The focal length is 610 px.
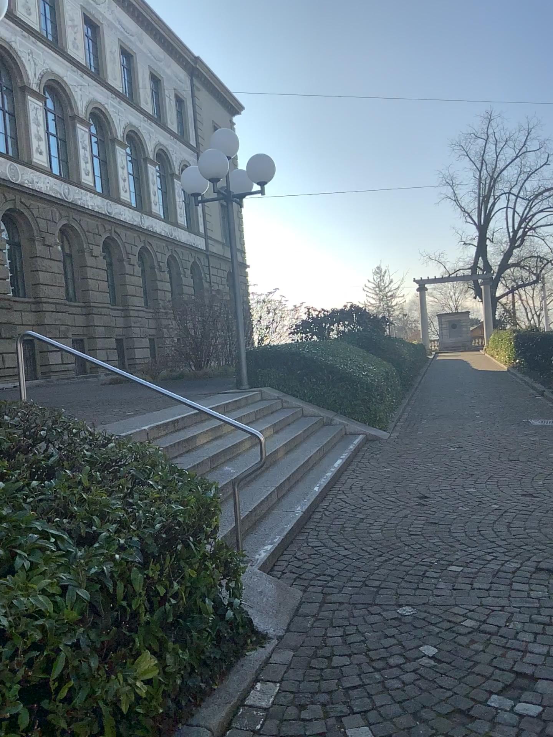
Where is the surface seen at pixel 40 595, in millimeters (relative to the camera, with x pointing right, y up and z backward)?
(-770, -773, -2006)

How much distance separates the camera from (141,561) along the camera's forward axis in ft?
8.41

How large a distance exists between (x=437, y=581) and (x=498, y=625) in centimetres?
64

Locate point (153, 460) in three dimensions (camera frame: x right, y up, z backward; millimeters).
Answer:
(-666, -545, -3324)

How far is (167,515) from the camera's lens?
278cm

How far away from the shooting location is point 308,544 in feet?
15.2

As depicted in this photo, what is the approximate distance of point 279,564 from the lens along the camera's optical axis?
429 centimetres

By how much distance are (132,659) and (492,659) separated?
67.0 inches

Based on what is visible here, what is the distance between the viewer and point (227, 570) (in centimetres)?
317

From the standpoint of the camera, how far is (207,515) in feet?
10.3

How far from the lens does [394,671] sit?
113 inches

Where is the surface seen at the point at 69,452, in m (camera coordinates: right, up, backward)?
(-1.01, -0.45, -3.00)

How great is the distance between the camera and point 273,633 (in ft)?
10.9

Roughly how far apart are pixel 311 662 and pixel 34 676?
1.59 meters

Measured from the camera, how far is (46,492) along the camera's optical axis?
2.54 m
